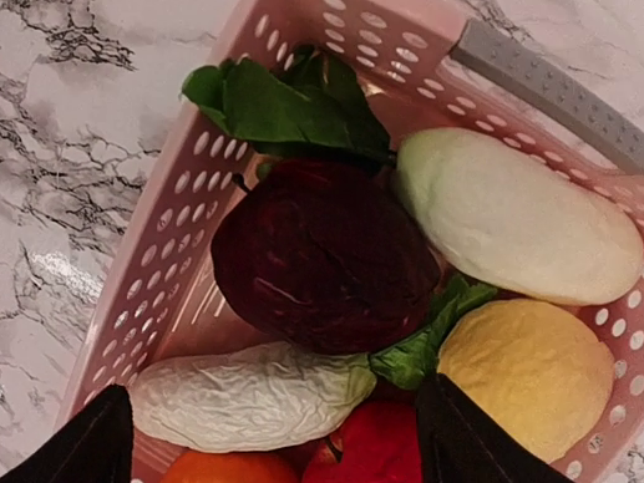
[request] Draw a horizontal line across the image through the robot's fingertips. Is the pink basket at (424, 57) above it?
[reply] yes
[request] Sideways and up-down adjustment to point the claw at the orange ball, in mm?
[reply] 34 millimeters to the left, 114 millimeters down
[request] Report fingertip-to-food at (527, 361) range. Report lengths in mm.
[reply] 99 millimeters
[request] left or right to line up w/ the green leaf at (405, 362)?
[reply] right
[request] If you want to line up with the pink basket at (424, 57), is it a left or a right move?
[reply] right
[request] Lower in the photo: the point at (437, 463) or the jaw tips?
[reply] the point at (437, 463)
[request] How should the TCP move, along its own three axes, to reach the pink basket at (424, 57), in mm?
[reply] 54 millimeters to the right, 69 millimeters up, 81 millimeters forward
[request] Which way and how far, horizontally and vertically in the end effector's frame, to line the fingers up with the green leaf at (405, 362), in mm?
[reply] 61 millimeters to the right, 57 millimeters down
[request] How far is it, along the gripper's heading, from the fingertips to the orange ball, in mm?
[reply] 37 millimeters
